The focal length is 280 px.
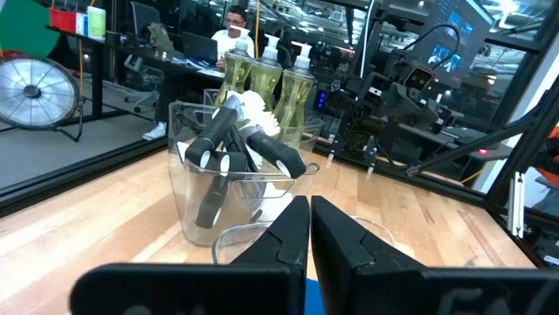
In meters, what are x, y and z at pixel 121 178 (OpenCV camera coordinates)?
(-0.243, 0.027, 0.425)

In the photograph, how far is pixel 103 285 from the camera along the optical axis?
0.035m

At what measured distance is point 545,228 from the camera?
2.394 feet

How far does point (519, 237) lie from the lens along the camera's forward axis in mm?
638

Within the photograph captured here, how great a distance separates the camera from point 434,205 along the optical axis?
26.18 inches

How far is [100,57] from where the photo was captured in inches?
100.49

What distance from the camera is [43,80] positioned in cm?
206.3

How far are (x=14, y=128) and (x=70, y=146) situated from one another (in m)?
0.472

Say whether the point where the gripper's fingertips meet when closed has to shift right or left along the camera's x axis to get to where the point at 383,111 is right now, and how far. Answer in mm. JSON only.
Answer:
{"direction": "right", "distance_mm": 192}

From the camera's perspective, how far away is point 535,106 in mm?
656

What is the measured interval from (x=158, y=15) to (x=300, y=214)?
3.783 metres

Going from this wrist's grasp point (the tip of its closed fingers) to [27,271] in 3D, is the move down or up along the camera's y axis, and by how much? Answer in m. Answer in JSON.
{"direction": "down", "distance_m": 0.082}

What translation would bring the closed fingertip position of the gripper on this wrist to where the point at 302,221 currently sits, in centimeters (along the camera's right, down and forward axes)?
(-0.4, -0.2, -2.8)

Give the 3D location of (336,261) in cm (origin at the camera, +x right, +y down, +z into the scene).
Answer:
(1.3, 2.4, 6.7)

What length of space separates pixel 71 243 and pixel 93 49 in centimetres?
286.2

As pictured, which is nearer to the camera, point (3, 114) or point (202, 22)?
point (3, 114)

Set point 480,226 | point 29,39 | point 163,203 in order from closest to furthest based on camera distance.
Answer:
point 163,203 → point 480,226 → point 29,39

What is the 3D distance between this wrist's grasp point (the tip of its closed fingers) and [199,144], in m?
0.256

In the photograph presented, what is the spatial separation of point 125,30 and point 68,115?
1.154 meters

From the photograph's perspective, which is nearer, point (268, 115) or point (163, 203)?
point (163, 203)

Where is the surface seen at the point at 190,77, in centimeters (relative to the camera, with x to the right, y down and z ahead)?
(-81.8, -74.4, 252.9)

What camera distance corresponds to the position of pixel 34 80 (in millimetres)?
2039

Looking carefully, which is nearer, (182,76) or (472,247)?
(472,247)

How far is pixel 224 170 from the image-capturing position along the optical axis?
0.322 metres

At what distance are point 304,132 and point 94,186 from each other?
0.395 meters

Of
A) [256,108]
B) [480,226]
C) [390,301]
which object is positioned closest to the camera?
[390,301]

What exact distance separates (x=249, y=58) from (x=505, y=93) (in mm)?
4423
